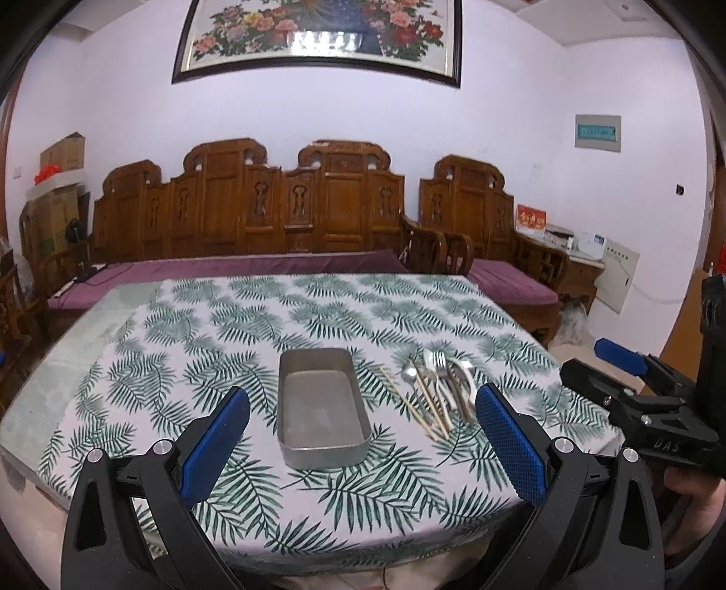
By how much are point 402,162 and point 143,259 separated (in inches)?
67.44

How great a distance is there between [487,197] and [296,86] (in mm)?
1382

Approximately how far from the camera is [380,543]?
24.1 cm

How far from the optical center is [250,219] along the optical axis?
141.9 centimetres

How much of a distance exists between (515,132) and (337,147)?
126.6cm

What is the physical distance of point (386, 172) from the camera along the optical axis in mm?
1483

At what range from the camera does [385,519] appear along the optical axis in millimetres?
268

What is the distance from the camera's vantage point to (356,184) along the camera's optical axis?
147.8 cm

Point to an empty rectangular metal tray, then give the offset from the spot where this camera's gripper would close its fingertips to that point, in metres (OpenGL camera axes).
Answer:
[320,404], offset (-0.069, -0.122, -0.306)

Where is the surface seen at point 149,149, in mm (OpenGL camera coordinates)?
(-1352, 1008, -1154)

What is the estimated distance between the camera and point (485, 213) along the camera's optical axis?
1.63 meters

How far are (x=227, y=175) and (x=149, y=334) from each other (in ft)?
3.81

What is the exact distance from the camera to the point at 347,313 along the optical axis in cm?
71.3

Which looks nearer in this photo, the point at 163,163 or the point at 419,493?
the point at 419,493

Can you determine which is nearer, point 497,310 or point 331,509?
point 331,509

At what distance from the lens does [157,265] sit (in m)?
1.26

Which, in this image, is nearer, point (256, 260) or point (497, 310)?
point (497, 310)

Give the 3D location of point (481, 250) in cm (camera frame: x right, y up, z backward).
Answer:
(78.4, 38.3, -169.8)
